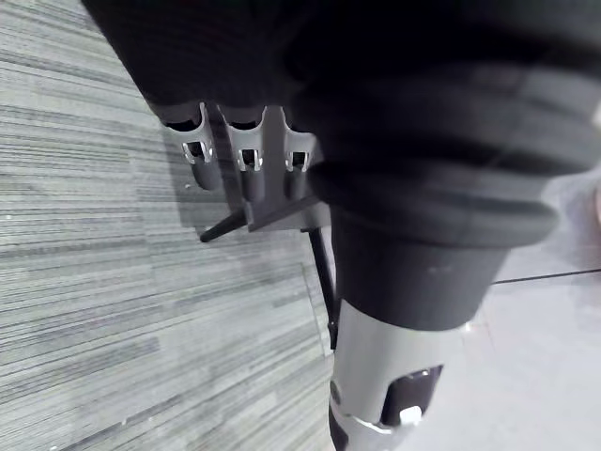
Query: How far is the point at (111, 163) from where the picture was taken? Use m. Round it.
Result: Around 0.65 metres
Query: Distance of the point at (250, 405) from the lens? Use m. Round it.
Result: Around 0.75 metres
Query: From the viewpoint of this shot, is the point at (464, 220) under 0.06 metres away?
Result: Yes
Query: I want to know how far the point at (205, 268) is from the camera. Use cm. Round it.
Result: Around 76 centimetres
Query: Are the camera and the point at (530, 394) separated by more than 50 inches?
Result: No
